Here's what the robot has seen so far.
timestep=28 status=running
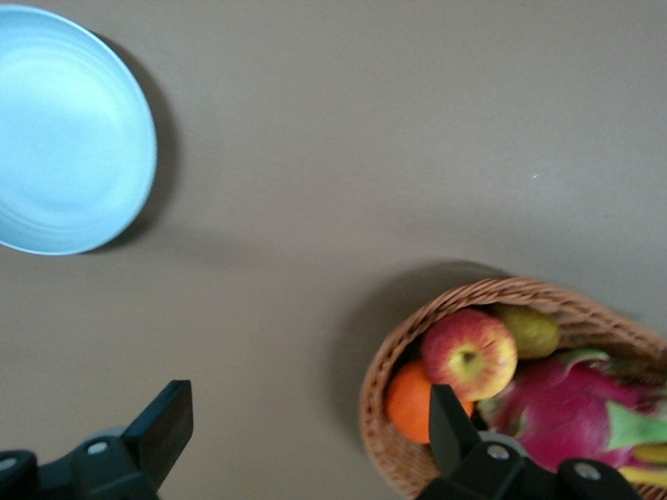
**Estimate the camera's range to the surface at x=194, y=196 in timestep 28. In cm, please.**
37.1 centimetres

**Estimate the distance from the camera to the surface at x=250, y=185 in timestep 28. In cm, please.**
37.0 centimetres

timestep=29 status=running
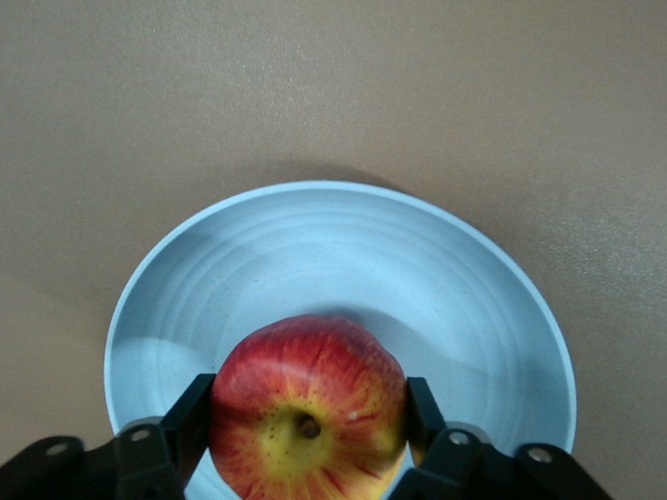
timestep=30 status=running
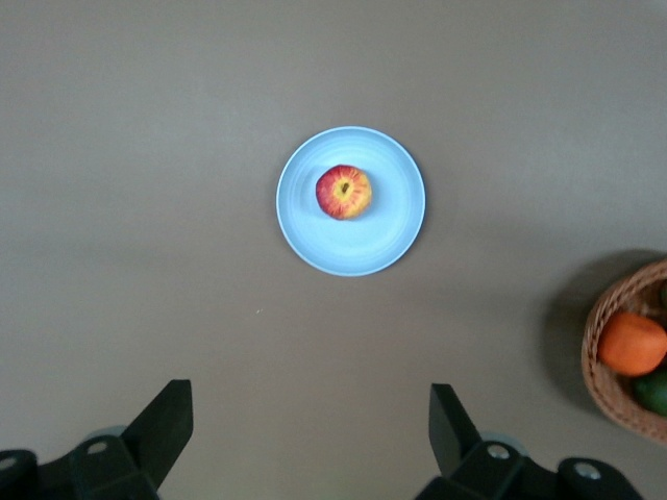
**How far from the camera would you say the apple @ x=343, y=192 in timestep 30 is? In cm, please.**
50.1 centimetres

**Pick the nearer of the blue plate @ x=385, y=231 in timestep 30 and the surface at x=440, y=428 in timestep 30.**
the surface at x=440, y=428 in timestep 30

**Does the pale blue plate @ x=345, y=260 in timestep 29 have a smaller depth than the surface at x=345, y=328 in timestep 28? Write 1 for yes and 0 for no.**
1

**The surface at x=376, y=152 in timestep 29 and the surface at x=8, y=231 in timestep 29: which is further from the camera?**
the surface at x=8, y=231 in timestep 29

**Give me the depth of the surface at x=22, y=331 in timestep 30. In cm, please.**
65.0 centimetres

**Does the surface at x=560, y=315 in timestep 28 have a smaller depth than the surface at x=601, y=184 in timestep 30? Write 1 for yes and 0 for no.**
1

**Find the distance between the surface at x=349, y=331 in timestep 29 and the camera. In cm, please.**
14.2 centimetres

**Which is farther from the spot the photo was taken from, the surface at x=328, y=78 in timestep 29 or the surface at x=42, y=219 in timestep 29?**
the surface at x=42, y=219 in timestep 29

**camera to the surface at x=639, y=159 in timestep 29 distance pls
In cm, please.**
15.7 centimetres

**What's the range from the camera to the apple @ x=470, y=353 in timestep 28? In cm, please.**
31.1 centimetres

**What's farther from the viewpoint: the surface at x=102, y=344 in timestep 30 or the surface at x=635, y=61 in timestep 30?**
the surface at x=102, y=344 in timestep 30

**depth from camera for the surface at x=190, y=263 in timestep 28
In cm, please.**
38.6 centimetres

